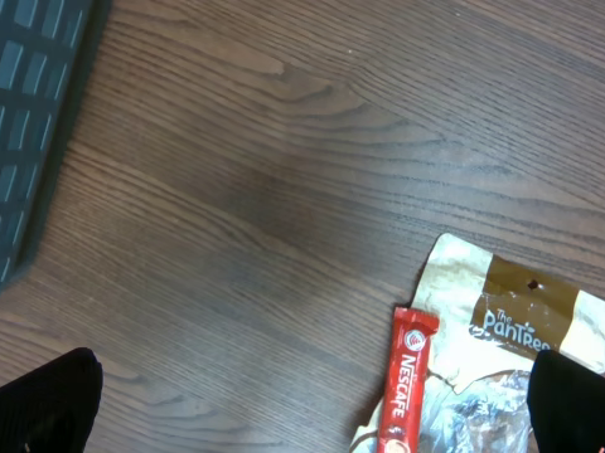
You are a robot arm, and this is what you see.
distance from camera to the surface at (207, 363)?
13.6 in
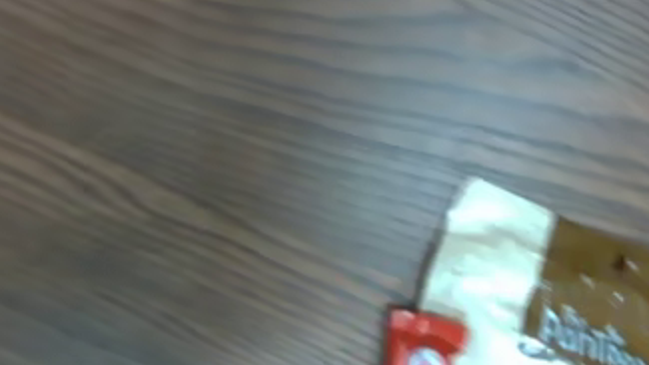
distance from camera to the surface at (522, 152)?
11.3 in
